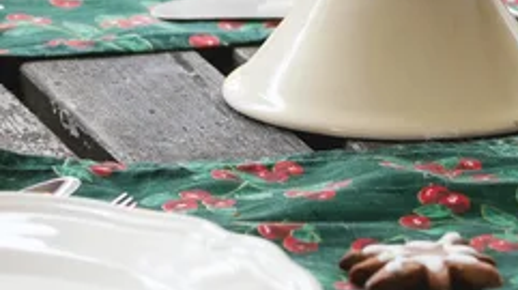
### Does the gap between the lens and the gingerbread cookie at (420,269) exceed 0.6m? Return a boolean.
True

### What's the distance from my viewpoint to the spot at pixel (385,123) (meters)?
About 1.56m

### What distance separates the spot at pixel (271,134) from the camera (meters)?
About 1.56m

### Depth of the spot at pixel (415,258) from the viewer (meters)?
About 1.36m

